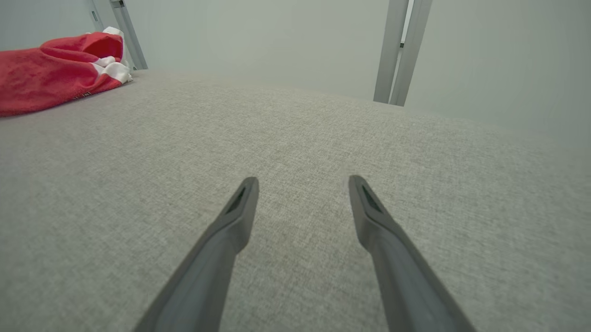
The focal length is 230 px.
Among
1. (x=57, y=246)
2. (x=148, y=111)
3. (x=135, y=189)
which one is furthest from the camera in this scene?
(x=148, y=111)

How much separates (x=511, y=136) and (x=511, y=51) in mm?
330

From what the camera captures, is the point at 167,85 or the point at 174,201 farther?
the point at 167,85

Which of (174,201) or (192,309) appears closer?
(192,309)

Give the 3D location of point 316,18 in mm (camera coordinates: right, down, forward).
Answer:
(51, -347, 532)

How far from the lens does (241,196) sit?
0.10 metres

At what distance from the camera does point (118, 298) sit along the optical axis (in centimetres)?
9.2

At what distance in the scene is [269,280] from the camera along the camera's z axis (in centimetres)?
9.5

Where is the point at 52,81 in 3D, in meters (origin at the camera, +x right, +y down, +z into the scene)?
(-0.297, -0.103, 0.264)

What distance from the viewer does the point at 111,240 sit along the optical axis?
4.51 inches

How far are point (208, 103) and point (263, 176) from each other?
0.502ft

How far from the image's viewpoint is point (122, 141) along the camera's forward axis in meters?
0.19

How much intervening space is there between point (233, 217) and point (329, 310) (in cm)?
5.1

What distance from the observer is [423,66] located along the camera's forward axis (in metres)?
0.47

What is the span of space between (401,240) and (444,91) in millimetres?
524

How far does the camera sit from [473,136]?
19.2 centimetres

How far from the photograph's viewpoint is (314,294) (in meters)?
0.09

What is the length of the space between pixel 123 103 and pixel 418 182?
0.32 metres

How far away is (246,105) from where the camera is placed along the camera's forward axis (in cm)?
24.8

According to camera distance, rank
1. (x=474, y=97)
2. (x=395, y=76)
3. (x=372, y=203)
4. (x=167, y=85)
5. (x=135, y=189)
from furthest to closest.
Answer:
(x=395, y=76) > (x=474, y=97) > (x=167, y=85) > (x=135, y=189) > (x=372, y=203)

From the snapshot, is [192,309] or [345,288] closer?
[192,309]

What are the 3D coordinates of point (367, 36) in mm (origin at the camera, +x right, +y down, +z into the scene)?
(160, -287, 501)
